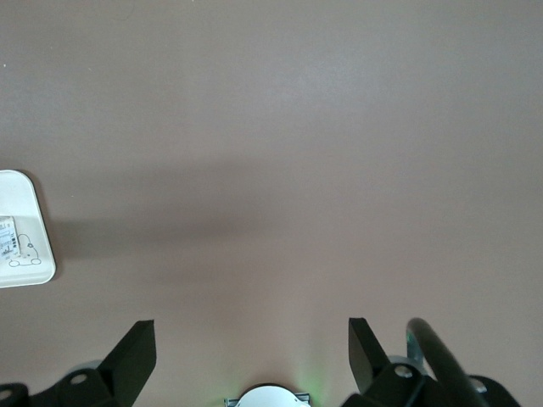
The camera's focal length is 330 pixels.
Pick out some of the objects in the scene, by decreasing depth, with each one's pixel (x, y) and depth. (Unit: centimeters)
- white plastic tray: [36, 264]; 62.0 cm
- small white packet: [9, 244]; 58.5 cm

